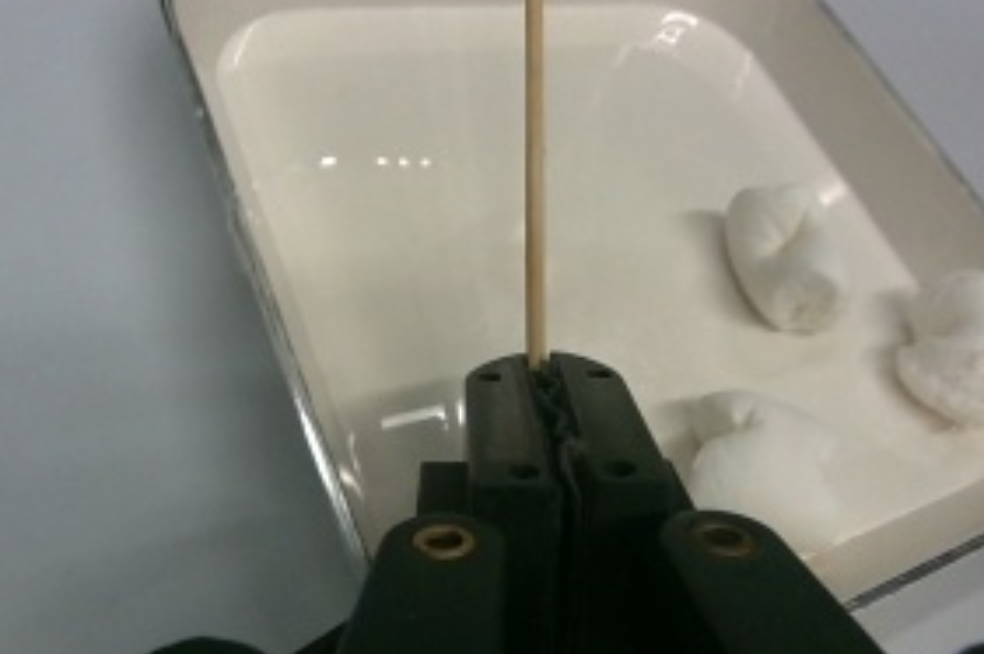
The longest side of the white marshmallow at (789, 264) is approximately three centimetres.
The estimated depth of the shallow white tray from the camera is eighteen centimetres.
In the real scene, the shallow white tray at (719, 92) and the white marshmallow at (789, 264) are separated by six centimetres, point to point.
